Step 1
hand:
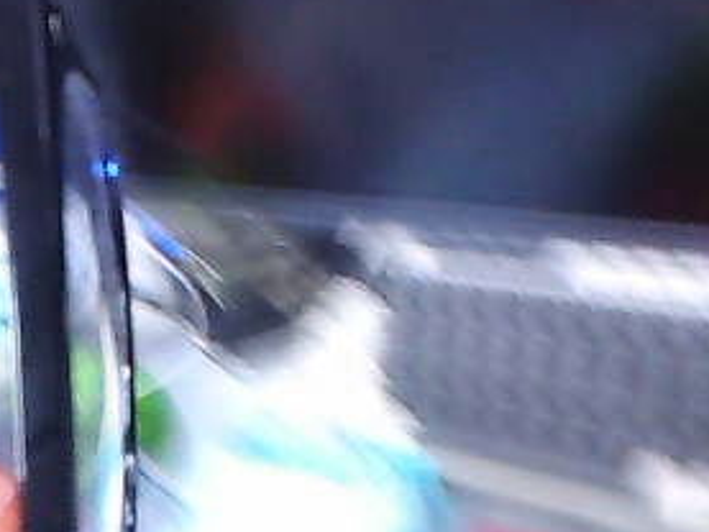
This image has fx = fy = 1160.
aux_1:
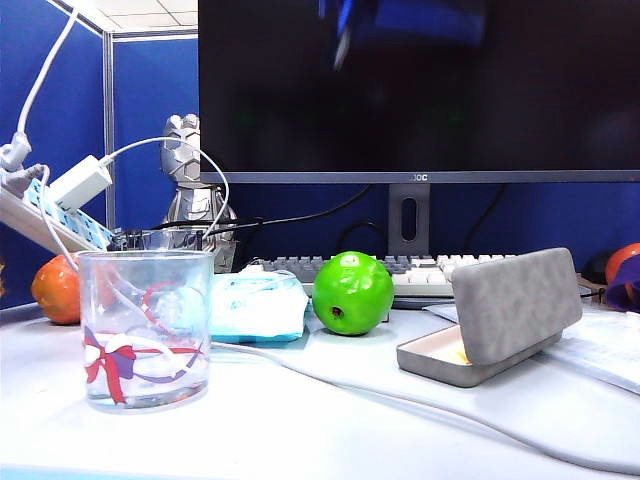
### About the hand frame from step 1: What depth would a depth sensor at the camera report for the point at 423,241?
63.3 cm

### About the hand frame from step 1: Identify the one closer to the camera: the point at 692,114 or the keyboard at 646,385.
the point at 692,114

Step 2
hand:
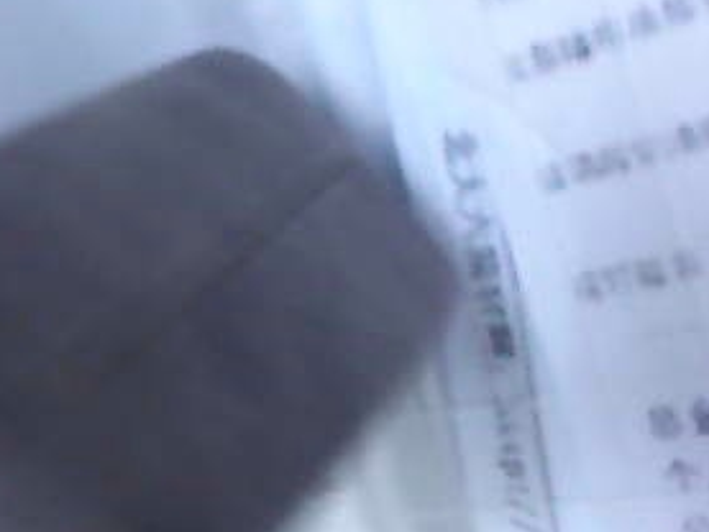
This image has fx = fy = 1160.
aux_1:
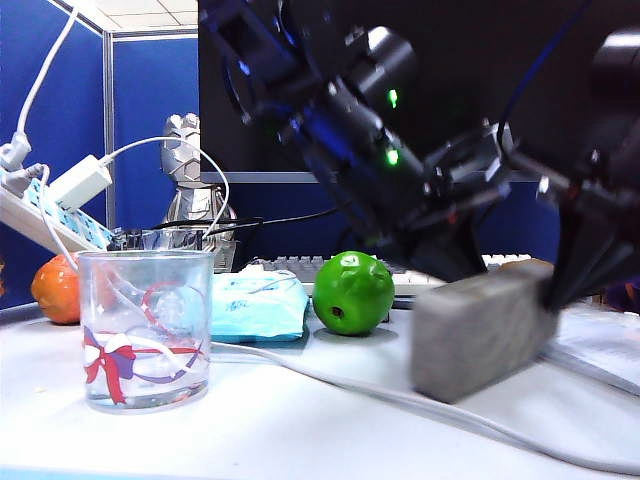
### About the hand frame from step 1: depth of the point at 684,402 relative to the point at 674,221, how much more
13.4 cm

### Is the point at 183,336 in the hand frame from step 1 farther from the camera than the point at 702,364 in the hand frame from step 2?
yes

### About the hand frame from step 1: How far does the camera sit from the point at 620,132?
35.7 cm

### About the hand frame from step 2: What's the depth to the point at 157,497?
7.7 cm

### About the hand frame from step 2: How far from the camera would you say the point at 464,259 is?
11.4 cm

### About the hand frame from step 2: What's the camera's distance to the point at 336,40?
11.6 cm

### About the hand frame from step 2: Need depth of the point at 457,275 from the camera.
11.5 cm

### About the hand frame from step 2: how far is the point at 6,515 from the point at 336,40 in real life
6.3 cm

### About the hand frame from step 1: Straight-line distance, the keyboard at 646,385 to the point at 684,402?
1.8 cm

